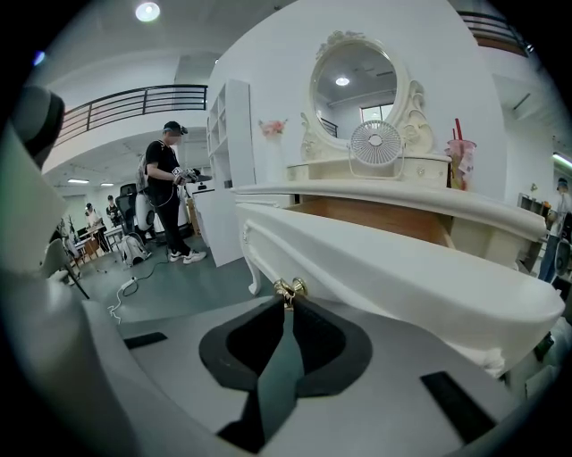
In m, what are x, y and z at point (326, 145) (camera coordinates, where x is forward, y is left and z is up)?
(0.613, -0.197, 0.431)

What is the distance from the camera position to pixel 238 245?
54.43 inches

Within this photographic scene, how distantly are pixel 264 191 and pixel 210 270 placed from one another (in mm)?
1191

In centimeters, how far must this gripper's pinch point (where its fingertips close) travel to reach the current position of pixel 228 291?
107.5

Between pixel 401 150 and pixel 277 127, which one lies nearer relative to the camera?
pixel 401 150

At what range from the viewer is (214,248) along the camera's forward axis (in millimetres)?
1237

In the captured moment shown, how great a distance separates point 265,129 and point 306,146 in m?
0.266

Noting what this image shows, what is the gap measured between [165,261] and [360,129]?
7.357ft

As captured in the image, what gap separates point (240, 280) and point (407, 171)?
1248 mm

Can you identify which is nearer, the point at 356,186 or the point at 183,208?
the point at 356,186

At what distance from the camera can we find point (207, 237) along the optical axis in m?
1.182

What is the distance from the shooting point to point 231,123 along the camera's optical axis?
3.345ft

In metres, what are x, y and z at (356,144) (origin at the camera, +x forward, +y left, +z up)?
(0.329, -0.197, 0.249)

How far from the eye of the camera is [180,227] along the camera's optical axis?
207.0cm

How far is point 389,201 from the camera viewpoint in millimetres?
167

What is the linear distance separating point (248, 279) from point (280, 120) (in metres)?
1.124

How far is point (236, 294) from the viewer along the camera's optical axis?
0.935 meters

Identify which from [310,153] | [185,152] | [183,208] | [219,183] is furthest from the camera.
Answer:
[185,152]

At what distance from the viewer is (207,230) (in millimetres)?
1171

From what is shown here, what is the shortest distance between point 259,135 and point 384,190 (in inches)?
49.94

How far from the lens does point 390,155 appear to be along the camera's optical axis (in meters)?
0.284

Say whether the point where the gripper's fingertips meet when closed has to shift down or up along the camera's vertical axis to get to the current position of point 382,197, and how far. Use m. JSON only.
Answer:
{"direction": "up", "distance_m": 0.101}

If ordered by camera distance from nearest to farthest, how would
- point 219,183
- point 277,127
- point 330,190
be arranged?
point 330,190, point 277,127, point 219,183

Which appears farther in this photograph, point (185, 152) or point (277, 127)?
point (185, 152)

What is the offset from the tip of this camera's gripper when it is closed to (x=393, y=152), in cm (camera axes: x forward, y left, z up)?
(17.0, -28.9, 26.1)

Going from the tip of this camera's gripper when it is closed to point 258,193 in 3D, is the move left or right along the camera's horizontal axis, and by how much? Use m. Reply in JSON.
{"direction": "left", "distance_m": 0.097}

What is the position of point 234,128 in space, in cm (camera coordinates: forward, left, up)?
(104.7, 50.4, 96.0)
